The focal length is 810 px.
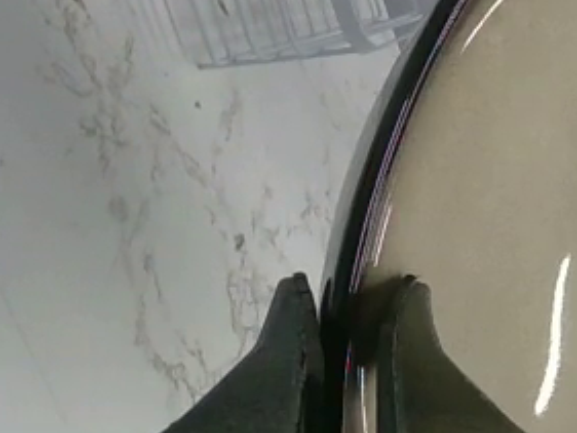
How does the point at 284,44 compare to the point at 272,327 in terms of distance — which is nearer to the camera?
the point at 272,327

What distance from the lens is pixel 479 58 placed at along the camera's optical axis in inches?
6.16

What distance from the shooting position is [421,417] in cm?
8.4

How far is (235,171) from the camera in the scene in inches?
19.09

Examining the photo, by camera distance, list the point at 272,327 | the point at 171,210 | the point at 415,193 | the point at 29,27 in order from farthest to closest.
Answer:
the point at 171,210 → the point at 29,27 → the point at 415,193 → the point at 272,327

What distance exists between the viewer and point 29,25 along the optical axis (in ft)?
1.213

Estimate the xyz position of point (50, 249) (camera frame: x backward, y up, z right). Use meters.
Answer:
(-0.355, -0.014, -0.101)

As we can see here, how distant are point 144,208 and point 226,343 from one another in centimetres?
8.9

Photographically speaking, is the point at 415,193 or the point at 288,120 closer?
the point at 415,193

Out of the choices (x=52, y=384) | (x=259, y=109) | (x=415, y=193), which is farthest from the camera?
(x=259, y=109)

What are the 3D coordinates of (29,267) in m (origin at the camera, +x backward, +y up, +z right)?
(-0.344, -0.021, -0.106)

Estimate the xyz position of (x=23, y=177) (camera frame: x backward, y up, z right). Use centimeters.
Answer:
(-35.0, 1.7, -11.1)

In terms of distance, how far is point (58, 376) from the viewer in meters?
0.346

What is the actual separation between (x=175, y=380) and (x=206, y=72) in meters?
0.182

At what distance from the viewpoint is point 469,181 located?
161mm

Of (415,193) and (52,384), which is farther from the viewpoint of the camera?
(52,384)

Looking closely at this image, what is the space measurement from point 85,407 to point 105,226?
0.083 meters

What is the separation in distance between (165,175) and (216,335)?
90 millimetres

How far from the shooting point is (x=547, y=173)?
0.177 metres

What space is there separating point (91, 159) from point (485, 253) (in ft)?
0.847

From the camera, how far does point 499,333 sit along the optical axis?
0.176 m

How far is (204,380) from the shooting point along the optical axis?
0.424 metres

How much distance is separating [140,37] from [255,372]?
1.181ft
